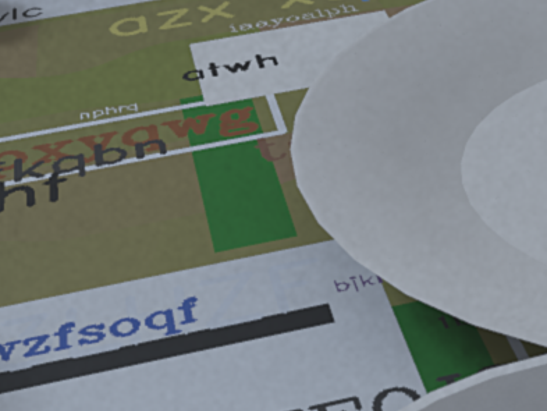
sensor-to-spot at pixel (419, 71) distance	48.6 centimetres
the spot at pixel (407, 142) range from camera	45.2 centimetres
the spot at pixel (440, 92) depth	48.0 centimetres
